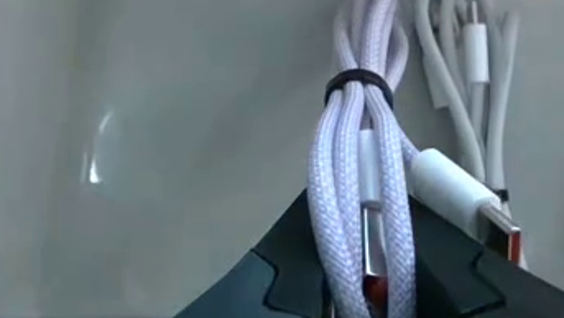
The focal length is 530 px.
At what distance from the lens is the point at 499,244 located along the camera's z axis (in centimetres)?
9.0

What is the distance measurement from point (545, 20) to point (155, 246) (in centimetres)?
13.8

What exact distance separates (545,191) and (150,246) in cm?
11.9

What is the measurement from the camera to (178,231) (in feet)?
0.504

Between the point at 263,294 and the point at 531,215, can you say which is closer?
the point at 263,294

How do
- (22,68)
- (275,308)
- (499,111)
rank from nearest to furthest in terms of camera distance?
1. (275,308)
2. (22,68)
3. (499,111)

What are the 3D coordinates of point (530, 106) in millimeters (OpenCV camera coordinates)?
(77, -16, 161)

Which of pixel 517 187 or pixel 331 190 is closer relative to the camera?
pixel 331 190

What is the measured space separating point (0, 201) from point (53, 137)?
2.9 cm

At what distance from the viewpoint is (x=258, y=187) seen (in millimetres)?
155

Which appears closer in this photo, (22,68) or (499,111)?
(22,68)

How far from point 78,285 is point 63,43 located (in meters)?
0.065

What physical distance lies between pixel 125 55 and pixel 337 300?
103mm

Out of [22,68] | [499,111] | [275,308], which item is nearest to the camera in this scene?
[275,308]

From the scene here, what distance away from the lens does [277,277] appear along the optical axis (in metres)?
0.069

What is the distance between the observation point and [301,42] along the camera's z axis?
157 mm

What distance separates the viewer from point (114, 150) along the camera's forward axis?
0.498 ft

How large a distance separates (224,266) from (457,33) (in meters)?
0.094

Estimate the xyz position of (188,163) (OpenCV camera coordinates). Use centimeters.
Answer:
(-2.6, 0.1, 15.4)

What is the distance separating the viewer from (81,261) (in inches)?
5.94

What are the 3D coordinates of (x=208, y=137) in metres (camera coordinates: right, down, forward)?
(-0.021, -0.006, 0.154)

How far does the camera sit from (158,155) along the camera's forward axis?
0.153 metres

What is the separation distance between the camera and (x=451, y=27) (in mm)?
149
